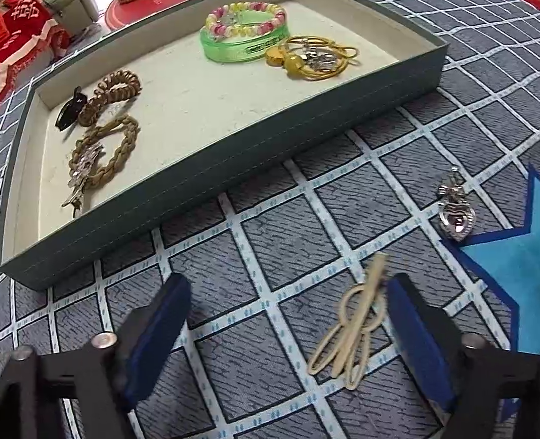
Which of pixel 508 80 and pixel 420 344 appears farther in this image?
pixel 508 80

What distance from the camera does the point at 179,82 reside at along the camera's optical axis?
0.696ft

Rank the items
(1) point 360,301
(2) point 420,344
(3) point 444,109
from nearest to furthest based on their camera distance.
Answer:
(2) point 420,344, (1) point 360,301, (3) point 444,109

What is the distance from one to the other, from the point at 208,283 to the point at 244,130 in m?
0.069

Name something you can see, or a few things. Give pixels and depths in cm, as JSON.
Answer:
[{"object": "silver heart pendant", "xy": [456, 213], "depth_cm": 12.7}, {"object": "checked counter", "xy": [461, 14], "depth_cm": 23.1}, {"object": "cream hair clip", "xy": [357, 321], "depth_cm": 11.6}, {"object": "green tray", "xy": [234, 151], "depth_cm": 13.7}]

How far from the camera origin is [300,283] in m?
0.129

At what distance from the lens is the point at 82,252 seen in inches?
5.45

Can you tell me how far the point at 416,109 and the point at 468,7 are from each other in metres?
0.231

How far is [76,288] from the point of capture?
5.68 inches

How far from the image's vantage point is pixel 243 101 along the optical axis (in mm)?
188

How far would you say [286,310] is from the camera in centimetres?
12.4

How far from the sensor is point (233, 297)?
13.0 centimetres

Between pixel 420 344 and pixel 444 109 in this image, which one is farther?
pixel 444 109

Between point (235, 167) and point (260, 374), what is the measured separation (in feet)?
0.305

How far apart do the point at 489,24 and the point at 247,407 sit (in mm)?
380

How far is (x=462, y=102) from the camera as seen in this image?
0.544 ft

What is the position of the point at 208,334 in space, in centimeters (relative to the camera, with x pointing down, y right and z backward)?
(4.8, -2.6, -12.3)

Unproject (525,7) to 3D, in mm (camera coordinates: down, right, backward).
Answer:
(-280, 344, -240)
